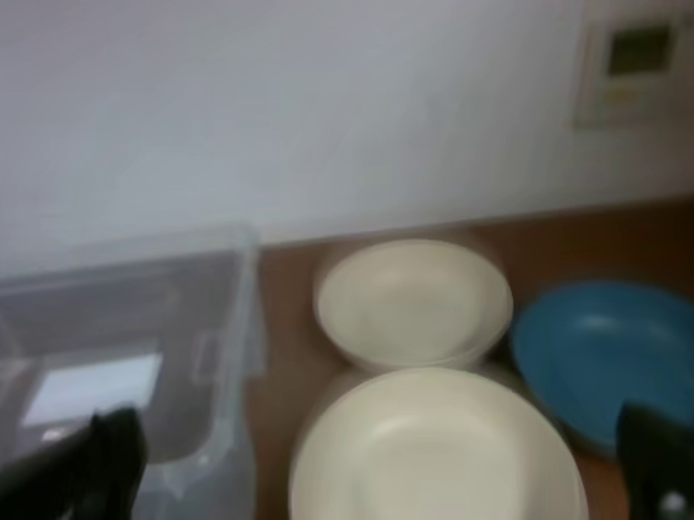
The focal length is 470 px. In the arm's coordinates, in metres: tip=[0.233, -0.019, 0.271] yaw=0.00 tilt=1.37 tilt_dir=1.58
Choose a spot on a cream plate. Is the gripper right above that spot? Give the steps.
Cream plate: pixel (428, 448)
Spot straight below the gripper: below the picture
Offset right in the picture ~ 0.026 m
Offset up in the picture ~ 0.167 m
Picture right, in the arm's axes = (cos(yaw), sin(yaw)) = (cos(0.00), sin(0.00)) = (1.000, 0.000)
Picture up, in the arm's axes = (-sin(yaw), cos(yaw)) = (0.000, 1.000)
Move = offset right * picture right + offset up * picture up = 0.026 * (1.000, 0.000) + 0.167 * (0.000, 1.000) = (0.026, 0.167) m
New position = tip + move = (0.233, -0.019) + (0.026, 0.167) = (0.259, 0.148) m
Length of the move = sqrt(0.026**2 + 0.167**2) = 0.169 m
Lined up (within 0.02 m)? 0.169 >= 0.02, so no
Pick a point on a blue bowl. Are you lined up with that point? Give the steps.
Blue bowl: pixel (615, 344)
Spot straight below the gripper: below the picture
Offset right in the picture ~ 0.219 m
Offset up in the picture ~ 0.265 m
Picture right, in the arm's axes = (cos(yaw), sin(yaw)) = (cos(0.00), sin(0.00)) = (1.000, 0.000)
Picture up, in the arm's axes = (-sin(yaw), cos(yaw)) = (0.000, 1.000)
Move = offset right * picture right + offset up * picture up = 0.219 * (1.000, 0.000) + 0.265 * (0.000, 1.000) = (0.219, 0.265) m
New position = tip + move = (0.233, -0.019) + (0.219, 0.265) = (0.452, 0.246) m
Length of the move = sqrt(0.219**2 + 0.265**2) = 0.344 m
Lined up (within 0.02 m)? 0.344 >= 0.02, so no
